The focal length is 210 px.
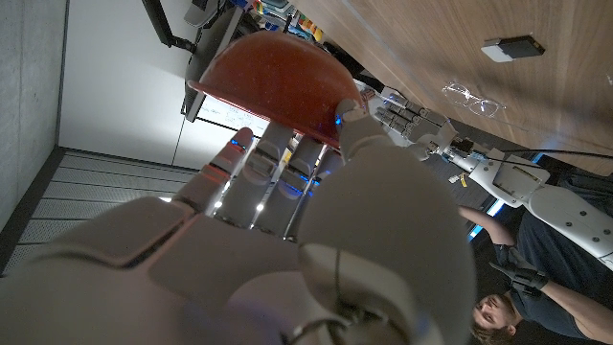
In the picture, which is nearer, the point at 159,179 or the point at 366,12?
the point at 366,12

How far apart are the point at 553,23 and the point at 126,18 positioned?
2524 millimetres

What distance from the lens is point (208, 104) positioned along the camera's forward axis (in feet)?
6.88

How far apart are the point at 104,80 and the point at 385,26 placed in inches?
95.39

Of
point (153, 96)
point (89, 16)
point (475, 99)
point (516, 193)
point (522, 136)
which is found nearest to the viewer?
point (516, 193)

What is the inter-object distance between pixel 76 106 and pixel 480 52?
8.991 feet

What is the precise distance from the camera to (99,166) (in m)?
1.96

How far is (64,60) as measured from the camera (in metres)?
1.69

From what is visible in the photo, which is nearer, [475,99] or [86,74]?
[475,99]

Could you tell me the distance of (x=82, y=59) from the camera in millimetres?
1736

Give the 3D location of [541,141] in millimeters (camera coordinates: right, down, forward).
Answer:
(685, -96, 608)

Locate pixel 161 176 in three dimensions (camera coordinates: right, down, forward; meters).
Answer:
(-1.487, -0.008, 2.241)

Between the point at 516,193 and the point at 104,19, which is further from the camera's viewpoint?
the point at 104,19

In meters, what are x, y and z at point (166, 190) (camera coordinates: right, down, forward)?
(-1.361, 0.116, 2.124)

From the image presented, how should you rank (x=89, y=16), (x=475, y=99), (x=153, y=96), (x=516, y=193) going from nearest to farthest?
1. (x=516, y=193)
2. (x=475, y=99)
3. (x=89, y=16)
4. (x=153, y=96)

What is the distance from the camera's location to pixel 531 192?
421mm

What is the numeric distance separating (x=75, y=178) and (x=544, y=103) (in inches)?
105.47

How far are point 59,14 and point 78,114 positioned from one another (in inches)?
28.96

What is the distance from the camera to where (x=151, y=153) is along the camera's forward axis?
231.0 centimetres

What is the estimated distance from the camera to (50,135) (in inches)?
68.54

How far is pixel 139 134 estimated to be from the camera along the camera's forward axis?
2182 mm

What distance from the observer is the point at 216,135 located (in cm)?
256.2

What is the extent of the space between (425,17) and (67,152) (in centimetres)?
279.8
